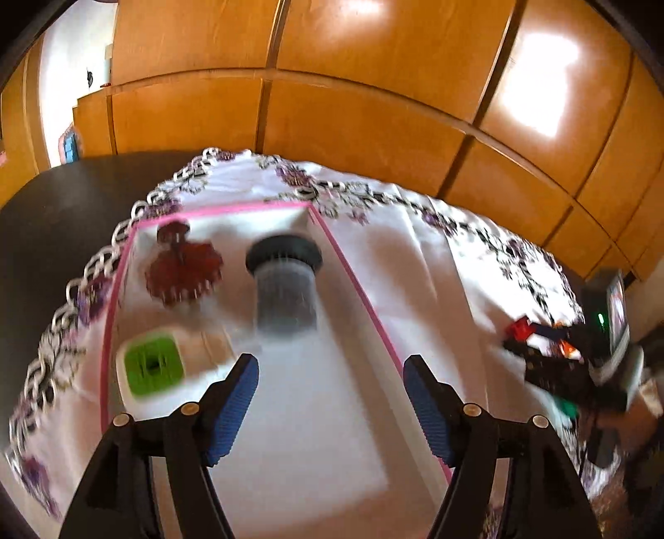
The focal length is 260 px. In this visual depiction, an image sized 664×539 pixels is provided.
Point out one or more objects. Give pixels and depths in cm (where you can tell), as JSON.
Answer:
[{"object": "black lid", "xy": [284, 249], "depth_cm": 16.6}, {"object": "dark table", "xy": [62, 207]}, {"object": "dark red gear-shaped toy", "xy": [183, 270], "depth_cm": 16.0}]

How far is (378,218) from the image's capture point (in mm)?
319

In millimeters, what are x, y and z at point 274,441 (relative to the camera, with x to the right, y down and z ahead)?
(-34, 91, 131)

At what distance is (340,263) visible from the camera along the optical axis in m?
0.206

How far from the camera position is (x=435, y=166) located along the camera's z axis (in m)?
0.425

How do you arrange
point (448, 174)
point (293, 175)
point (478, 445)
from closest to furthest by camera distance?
1. point (478, 445)
2. point (293, 175)
3. point (448, 174)

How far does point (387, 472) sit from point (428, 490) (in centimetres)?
3.5

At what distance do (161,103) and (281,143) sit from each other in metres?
0.275

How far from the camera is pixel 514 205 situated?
45.6cm

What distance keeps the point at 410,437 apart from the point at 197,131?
1.831ft

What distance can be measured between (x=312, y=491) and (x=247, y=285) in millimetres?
159

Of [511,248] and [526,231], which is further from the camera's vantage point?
[526,231]

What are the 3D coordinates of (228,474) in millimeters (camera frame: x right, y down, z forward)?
(-59, 107, 111)

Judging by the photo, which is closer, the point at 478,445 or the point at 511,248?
the point at 478,445

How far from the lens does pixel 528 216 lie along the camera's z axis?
1.547 feet

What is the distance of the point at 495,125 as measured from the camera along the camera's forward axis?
0.332 meters

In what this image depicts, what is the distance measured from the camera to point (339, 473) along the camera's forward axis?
0.125 meters

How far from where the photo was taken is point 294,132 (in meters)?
0.390
